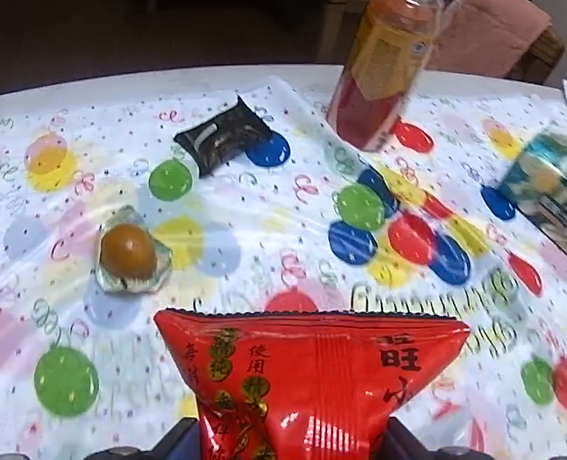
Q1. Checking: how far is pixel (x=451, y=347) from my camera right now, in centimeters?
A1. Roughly 15.1 cm from the viewpoint.

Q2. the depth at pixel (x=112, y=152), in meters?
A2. Roughly 0.439 m.

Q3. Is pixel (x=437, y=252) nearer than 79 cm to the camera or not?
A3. Yes.

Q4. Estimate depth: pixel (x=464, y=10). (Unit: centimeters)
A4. Roughly 81.3 cm.

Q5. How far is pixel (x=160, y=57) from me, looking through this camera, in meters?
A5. Roughly 1.685 m.

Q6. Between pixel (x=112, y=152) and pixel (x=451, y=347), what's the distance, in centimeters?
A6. The distance is about 36.8 cm.

